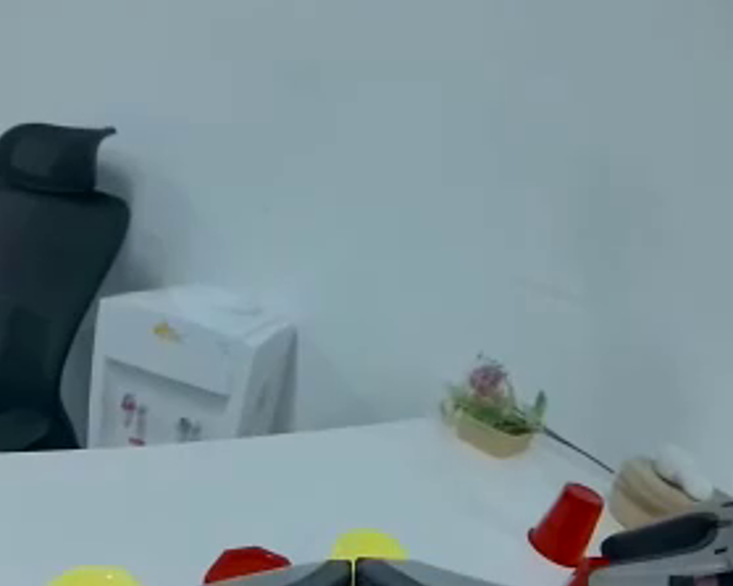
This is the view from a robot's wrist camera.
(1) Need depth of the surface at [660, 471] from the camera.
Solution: About 48.9 centimeters.
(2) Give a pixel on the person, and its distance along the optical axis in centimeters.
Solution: Not found.
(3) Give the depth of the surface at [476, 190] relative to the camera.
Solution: About 85.9 centimeters.
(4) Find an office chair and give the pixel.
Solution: [19, 316]
